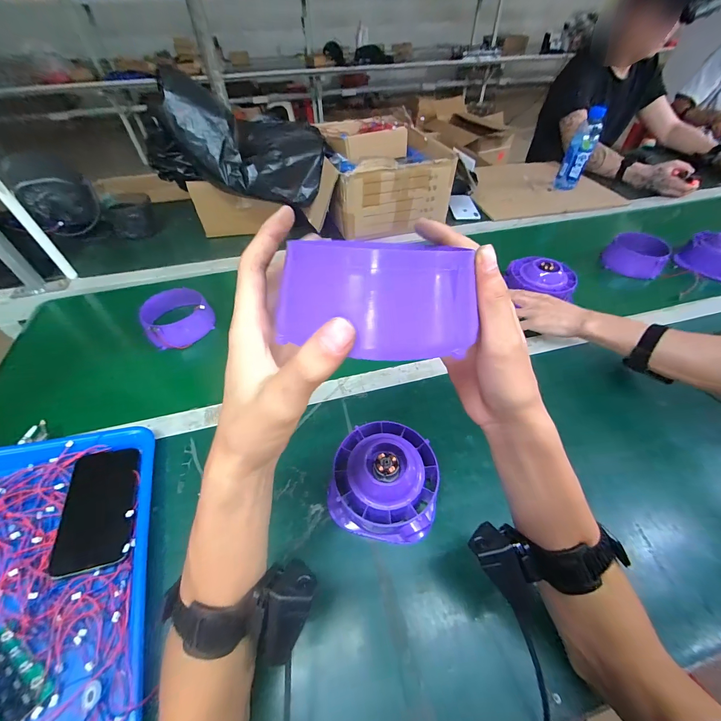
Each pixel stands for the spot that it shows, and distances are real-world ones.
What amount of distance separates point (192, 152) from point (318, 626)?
81.7 cm

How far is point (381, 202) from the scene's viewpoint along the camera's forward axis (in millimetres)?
760

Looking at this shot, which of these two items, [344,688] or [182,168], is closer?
[344,688]

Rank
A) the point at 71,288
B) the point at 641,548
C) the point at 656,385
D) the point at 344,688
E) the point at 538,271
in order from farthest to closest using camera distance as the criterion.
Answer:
the point at 71,288 → the point at 538,271 → the point at 656,385 → the point at 641,548 → the point at 344,688

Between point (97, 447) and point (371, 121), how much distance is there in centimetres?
101.1

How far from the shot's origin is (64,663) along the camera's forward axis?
0.985 ft

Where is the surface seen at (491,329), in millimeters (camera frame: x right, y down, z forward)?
(79, -19, 189)

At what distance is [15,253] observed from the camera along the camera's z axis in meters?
0.640

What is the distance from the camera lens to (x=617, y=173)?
1.023 m

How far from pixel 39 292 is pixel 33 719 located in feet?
2.482

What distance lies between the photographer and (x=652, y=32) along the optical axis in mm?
1014

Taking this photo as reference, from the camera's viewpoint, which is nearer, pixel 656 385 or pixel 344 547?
pixel 344 547

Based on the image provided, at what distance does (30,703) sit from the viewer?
0.279 metres

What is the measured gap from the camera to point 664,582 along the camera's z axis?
1.144 feet

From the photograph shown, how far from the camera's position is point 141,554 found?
353mm

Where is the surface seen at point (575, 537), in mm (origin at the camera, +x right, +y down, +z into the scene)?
(162, 134, 237)

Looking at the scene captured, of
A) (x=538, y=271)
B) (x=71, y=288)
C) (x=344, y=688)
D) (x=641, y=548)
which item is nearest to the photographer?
(x=344, y=688)

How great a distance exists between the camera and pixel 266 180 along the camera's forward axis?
0.654 meters

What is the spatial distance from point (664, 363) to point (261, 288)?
57.4 cm

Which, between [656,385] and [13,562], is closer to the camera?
[13,562]

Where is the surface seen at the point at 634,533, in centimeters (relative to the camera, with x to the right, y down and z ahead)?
(33.5, 21.1, 38.2)

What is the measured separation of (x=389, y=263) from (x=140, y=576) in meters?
0.423

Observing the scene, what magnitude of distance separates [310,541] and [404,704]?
0.548ft
